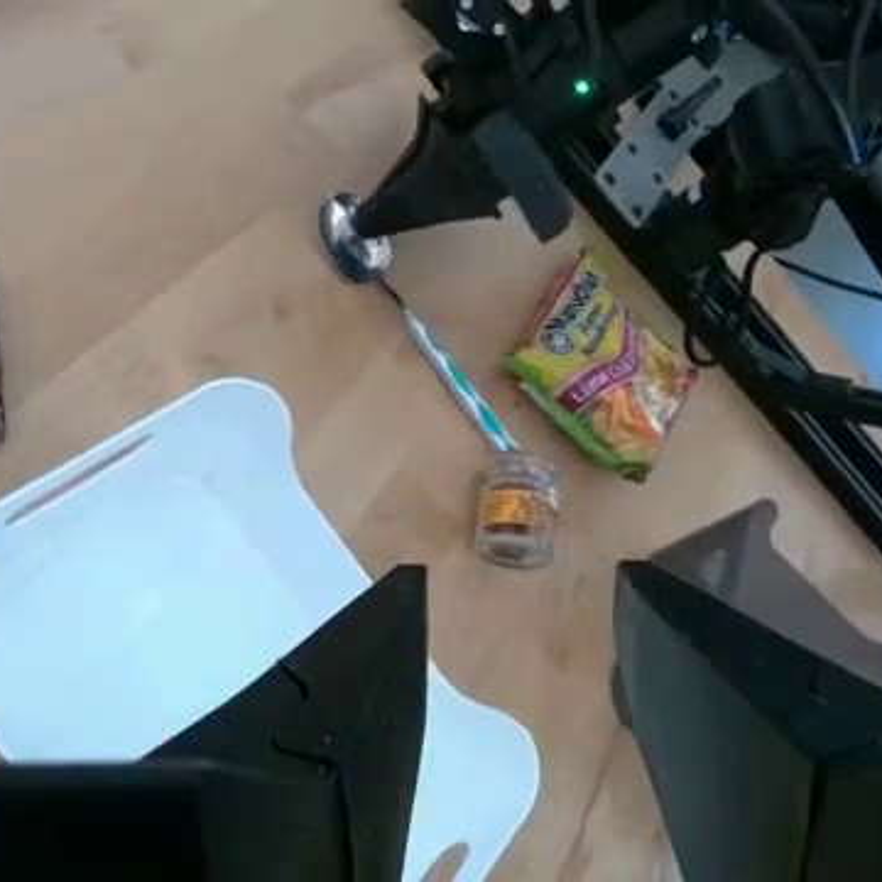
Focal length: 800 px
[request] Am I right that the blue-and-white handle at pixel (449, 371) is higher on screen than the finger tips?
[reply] yes
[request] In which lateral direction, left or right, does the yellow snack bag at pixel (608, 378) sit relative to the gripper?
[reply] right
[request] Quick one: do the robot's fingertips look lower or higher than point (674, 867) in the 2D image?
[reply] higher
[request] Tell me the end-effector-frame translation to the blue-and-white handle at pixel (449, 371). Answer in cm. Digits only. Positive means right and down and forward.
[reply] (-0.7, 5.6, 33.9)
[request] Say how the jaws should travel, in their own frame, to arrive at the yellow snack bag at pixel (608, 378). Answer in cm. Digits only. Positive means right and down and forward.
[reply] (8.7, 6.6, 36.1)
